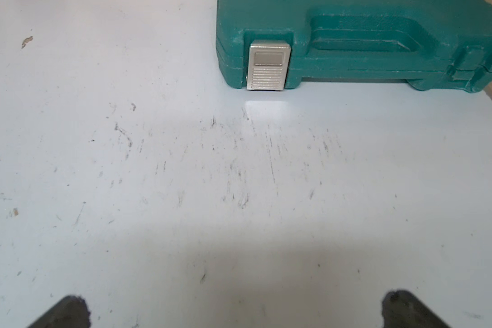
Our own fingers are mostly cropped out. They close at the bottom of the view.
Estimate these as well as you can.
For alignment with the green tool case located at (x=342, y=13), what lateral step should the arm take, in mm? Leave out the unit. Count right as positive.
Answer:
+95
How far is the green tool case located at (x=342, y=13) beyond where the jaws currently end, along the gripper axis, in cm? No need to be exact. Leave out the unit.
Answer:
22
